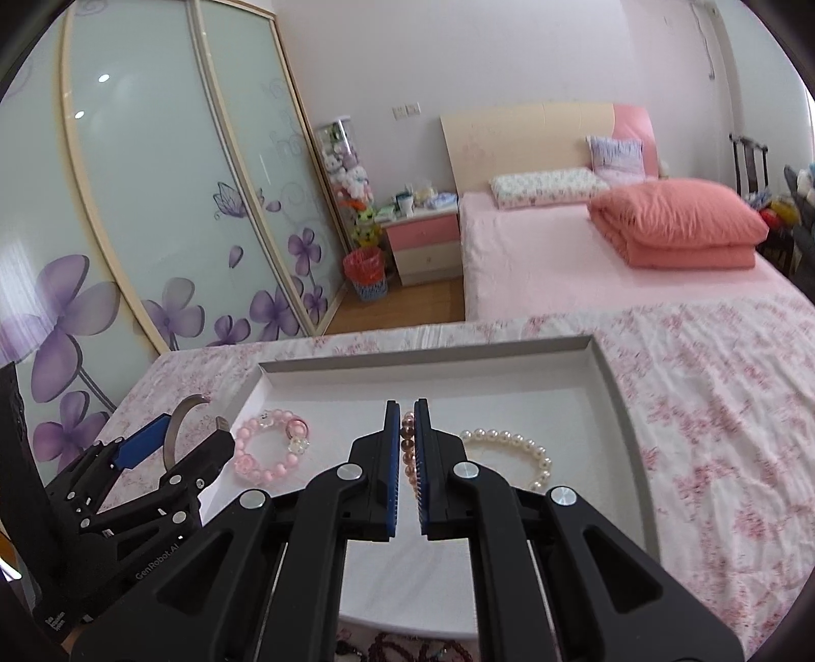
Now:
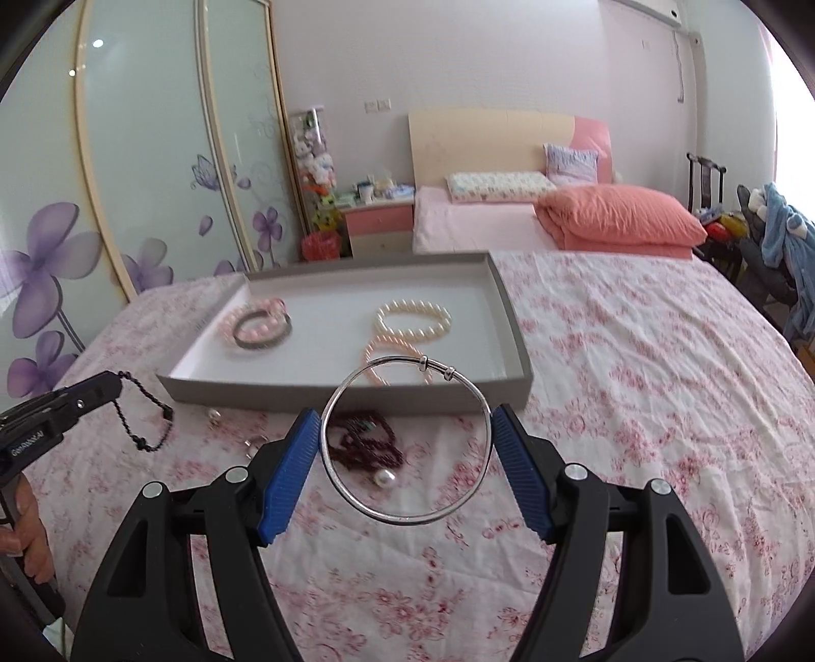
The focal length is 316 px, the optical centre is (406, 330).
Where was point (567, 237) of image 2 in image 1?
[630, 244]
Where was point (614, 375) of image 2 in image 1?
[737, 526]
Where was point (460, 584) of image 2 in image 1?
out of view
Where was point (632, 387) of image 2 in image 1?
[751, 537]
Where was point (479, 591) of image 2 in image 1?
out of view
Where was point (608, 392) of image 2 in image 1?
[729, 556]
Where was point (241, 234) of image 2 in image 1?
[276, 261]
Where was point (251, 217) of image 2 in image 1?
[285, 241]
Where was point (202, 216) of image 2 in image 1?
[231, 246]
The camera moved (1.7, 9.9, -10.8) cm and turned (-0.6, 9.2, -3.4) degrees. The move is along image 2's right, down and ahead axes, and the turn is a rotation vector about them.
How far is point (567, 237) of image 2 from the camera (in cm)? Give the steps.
Match in image 1: (630, 244)
Lens distortion: too large to triangulate
Depth by eye ≈ 105.9 cm
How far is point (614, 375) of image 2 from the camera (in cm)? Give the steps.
Match in image 1: (737, 526)
Lens distortion: too large to triangulate
Depth by eye ≈ 21.9 cm
